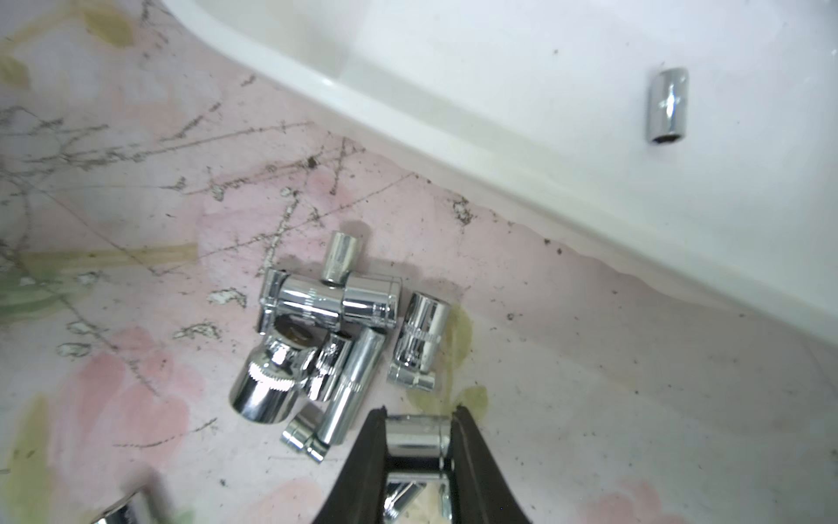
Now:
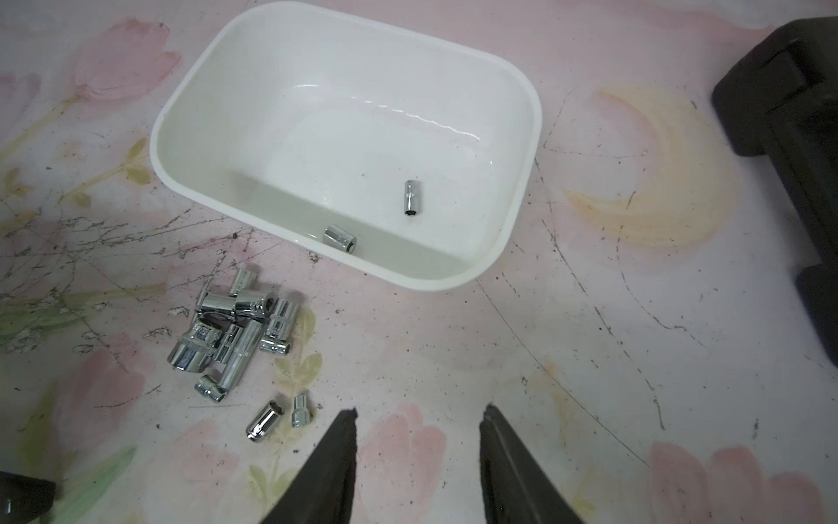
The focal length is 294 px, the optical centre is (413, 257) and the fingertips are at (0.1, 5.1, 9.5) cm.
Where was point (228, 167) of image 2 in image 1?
[301, 10]
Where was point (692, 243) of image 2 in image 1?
out of view
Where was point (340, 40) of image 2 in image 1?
out of view
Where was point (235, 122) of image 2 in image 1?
out of view
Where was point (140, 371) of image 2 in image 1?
[179, 394]
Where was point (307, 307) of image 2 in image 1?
[457, 306]
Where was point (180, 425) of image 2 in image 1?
[259, 484]
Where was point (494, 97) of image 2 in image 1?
out of view
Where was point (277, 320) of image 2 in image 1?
[419, 337]
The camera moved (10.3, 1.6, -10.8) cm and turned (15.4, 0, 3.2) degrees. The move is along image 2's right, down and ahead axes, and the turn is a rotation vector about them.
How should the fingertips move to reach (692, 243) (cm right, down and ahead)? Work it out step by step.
Match in image 1: out of view, so can't triangulate
Depth by eye ~ 23.0 cm
Right of the camera = (x - centre x) * depth / focal length = (692 - 413) * 23.0 / 294 = 21.8 cm
Down from the camera = (y - centre y) * depth / focal length = (243 - 257) * 23.0 / 294 = -1.1 cm
Offset = (right, down, depth) - fingertips = (21.8, -1.1, 23.0) - (0.1, 5.1, 9.5) = (21.7, -6.2, 13.5) cm
Between the fingers? no
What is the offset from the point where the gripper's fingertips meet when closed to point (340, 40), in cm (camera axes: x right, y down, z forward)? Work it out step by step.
Match in image 1: out of view, so can't triangulate
Depth by eye ~ 23.5 cm
Right of the camera ~ -5.9 cm
Down from the camera ~ -16.2 cm
Offset = (right, down, depth) - fingertips = (-5.9, -16.2, 23.5) - (0.1, 5.1, 9.5) = (-6.0, -21.3, 14.0) cm
Between the fingers? no
